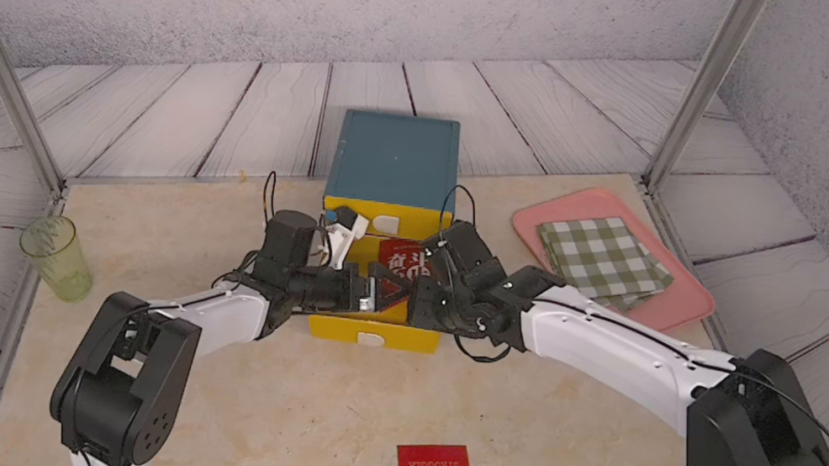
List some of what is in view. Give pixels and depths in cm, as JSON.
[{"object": "green transparent plastic cup", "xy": [71, 281], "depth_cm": 103.6}, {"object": "green checkered cloth", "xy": [604, 257], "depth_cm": 109.5}]
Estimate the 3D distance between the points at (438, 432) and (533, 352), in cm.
33.7
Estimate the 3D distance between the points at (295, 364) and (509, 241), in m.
0.448
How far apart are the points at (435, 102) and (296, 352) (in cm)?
51.1
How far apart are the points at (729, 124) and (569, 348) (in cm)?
70.4
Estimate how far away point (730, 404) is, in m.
0.461
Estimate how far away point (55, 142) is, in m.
1.203
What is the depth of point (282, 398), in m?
0.941
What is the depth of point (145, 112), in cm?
115.7
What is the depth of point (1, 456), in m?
0.900
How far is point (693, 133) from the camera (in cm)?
115.2
